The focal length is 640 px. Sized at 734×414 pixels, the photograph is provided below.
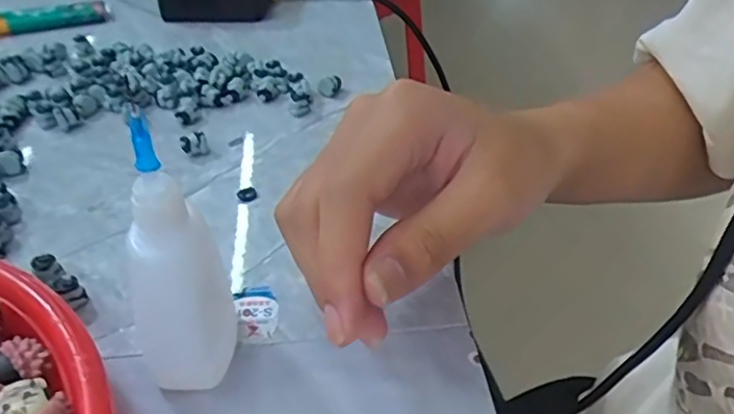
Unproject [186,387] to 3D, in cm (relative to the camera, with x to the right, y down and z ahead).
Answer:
(-6.5, 6.5, 23.1)

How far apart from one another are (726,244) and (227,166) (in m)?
0.231

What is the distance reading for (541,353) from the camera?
0.466 meters

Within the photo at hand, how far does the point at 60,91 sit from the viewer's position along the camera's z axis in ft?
1.226

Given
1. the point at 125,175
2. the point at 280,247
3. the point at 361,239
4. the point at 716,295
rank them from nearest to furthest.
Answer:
the point at 361,239, the point at 716,295, the point at 280,247, the point at 125,175

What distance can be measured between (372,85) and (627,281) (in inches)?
9.19

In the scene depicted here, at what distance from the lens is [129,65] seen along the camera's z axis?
40.4cm

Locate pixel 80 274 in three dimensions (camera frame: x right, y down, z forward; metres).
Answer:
(-0.123, 0.029, 0.275)

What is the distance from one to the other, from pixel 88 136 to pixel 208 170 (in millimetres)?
79

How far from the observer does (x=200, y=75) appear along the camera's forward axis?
39.3 centimetres

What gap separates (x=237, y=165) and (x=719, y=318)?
9.13 inches

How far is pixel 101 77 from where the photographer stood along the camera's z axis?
39.0 cm

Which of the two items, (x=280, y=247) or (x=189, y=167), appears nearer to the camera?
(x=280, y=247)

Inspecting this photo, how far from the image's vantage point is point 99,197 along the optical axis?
1.031ft

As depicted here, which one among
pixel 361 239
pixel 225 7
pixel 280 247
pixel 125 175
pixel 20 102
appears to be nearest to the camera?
pixel 361 239

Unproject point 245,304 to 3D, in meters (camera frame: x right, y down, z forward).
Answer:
(-0.049, 0.040, 0.261)

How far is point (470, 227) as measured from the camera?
201 millimetres

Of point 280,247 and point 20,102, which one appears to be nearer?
point 280,247

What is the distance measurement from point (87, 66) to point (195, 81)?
7.5cm

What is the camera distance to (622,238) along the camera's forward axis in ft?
1.505

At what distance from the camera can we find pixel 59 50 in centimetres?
41.2

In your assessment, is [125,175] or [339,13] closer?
[125,175]

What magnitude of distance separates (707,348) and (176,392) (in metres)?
0.205
